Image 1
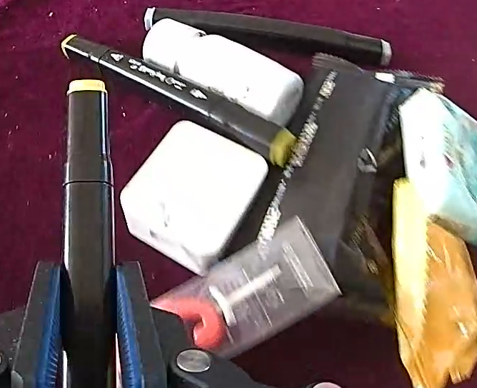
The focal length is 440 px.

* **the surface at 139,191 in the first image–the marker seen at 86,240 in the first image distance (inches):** 2.4
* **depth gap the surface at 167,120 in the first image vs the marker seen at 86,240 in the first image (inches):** 4.0
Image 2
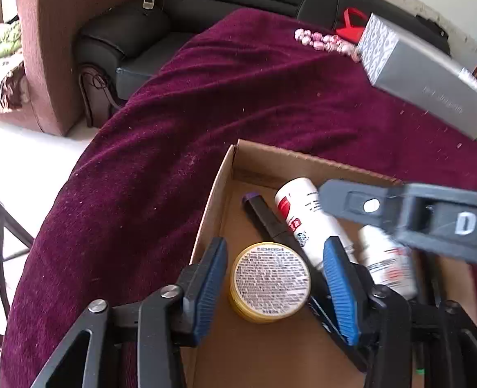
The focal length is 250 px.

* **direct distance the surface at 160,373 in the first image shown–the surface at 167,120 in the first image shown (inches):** 5.9
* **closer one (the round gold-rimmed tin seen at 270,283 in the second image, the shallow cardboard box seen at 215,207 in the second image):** round gold-rimmed tin
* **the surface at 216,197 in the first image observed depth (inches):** 6.6
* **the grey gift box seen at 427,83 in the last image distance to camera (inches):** 11.3
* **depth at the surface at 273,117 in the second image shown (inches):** 9.1
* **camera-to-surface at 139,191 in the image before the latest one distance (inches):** 6.6
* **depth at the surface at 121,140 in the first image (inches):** 8.0
